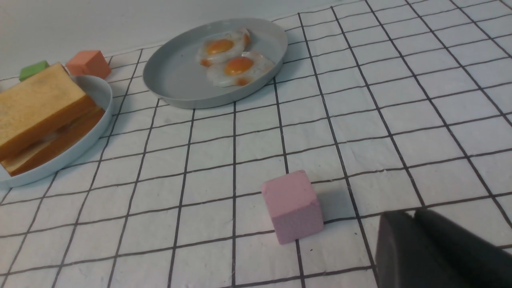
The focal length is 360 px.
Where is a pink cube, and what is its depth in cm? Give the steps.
Position in the image: (294, 208)
Endpoints: (283, 176), (303, 236)
Size in the image = √((303 − 283)² + (236 − 176)²) = 63 px
Actual size ≈ 4.7 cm
Distance from the camera = focal length × actual size / size in the image = 360 × 4.7 / 63 = 26.9 cm
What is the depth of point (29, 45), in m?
0.564
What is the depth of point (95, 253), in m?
0.299
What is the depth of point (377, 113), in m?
0.347
